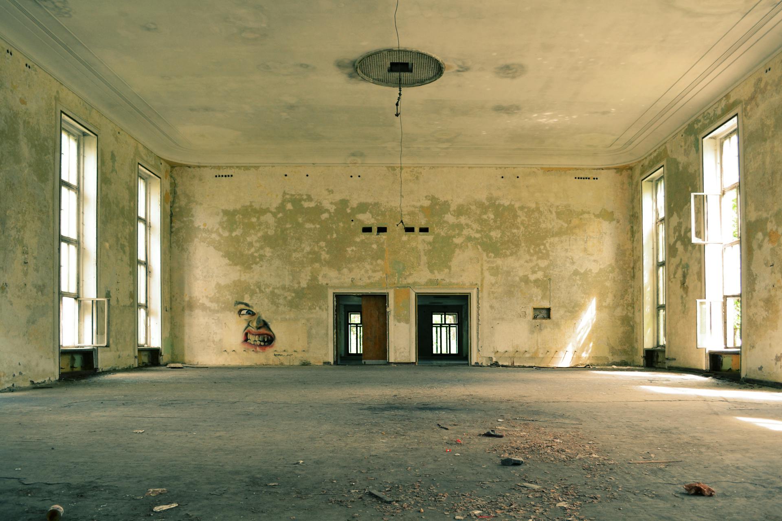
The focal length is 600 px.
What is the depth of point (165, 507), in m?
2.629
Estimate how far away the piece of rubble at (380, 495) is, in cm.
280.9
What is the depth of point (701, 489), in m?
2.820
